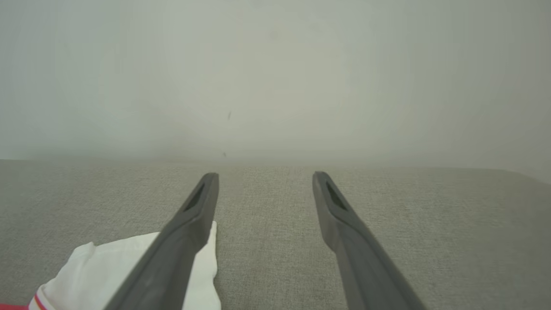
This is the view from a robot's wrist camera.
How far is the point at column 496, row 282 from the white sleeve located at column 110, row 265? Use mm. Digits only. 303
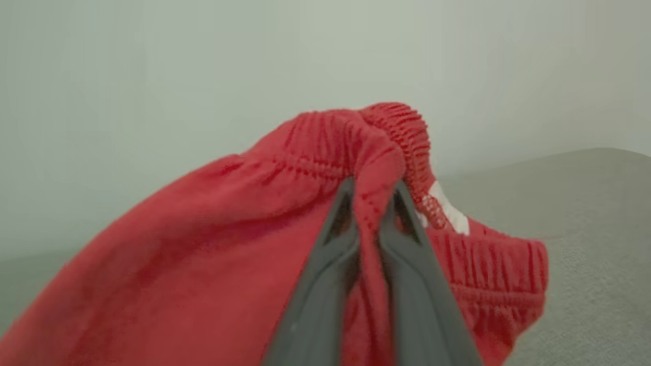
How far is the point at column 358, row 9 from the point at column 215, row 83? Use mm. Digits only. 207
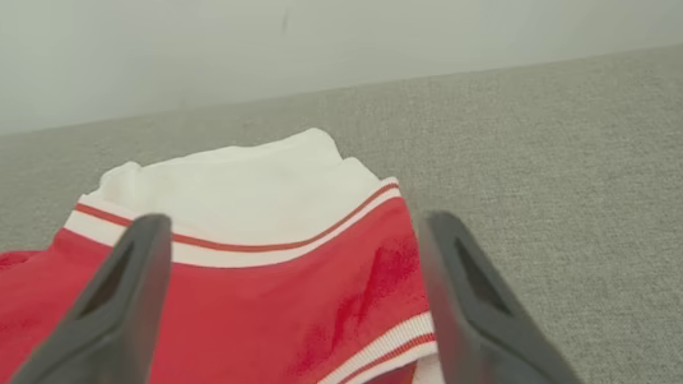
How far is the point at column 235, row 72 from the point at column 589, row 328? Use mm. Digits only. 417
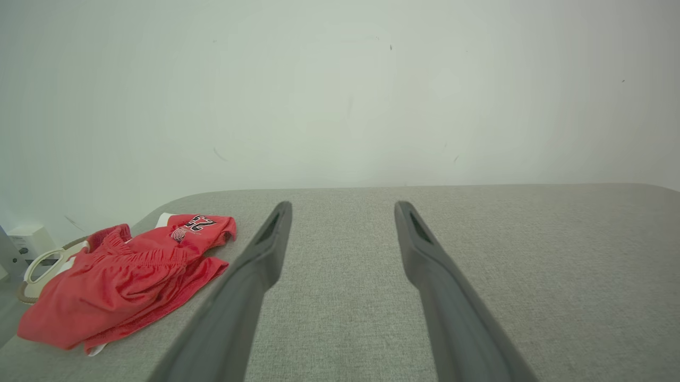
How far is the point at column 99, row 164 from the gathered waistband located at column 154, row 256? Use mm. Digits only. 550
